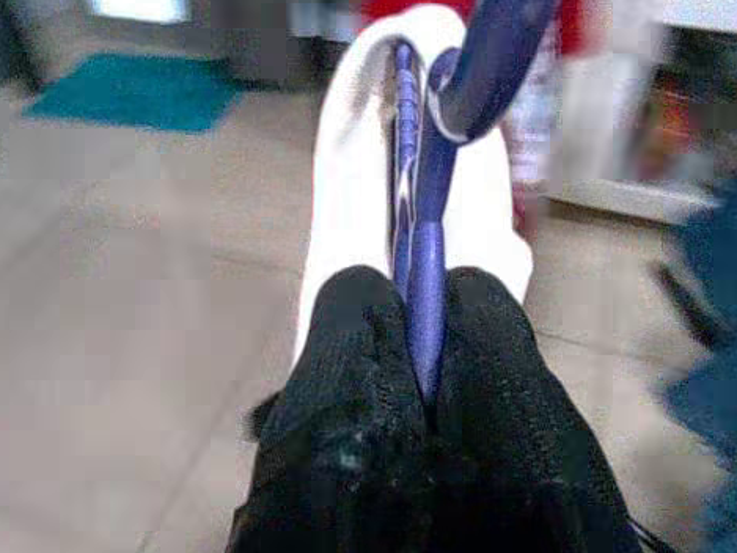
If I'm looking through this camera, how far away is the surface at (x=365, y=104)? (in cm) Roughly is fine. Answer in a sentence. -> Seen from the camera, the surface at (x=365, y=104) lies at a depth of 15 cm.
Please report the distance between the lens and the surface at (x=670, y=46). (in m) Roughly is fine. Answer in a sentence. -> The surface at (x=670, y=46) is at a depth of 0.98 m.
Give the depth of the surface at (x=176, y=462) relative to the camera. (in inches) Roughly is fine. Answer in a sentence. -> Relative to the camera, the surface at (x=176, y=462) sits at a depth of 35 in.
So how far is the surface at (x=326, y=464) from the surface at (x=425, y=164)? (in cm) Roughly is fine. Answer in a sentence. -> Measured point to point, the surface at (x=326, y=464) and the surface at (x=425, y=164) are 4 cm apart.
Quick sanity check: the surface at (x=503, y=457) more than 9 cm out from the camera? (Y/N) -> N
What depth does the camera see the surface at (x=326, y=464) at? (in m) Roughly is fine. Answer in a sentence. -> Looking through the camera, the surface at (x=326, y=464) is about 0.06 m away.
